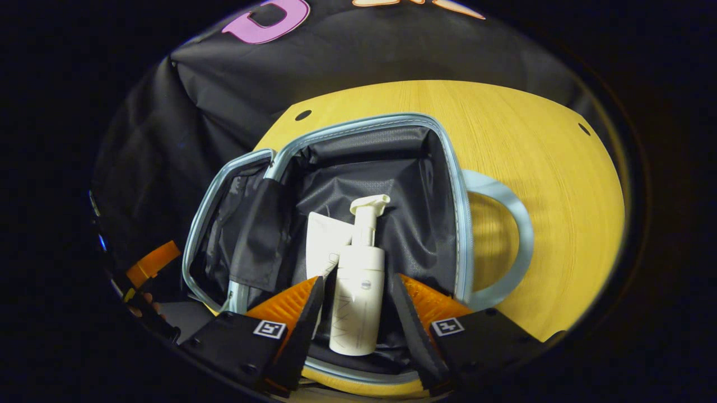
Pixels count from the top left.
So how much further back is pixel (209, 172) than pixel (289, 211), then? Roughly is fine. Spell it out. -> Thirty-one centimetres.
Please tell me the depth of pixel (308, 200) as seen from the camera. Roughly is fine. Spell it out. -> Twenty-six centimetres.
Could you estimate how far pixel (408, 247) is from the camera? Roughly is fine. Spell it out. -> Nineteen centimetres.
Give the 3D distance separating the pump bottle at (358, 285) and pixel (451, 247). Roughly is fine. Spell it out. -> Eight centimetres.
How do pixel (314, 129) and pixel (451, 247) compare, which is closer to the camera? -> Pixel (451, 247).
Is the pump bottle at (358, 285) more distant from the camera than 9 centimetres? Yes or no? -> Yes.
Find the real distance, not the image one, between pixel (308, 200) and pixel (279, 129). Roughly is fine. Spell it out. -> Forty-one centimetres.
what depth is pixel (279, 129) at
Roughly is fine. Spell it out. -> Fifty centimetres.
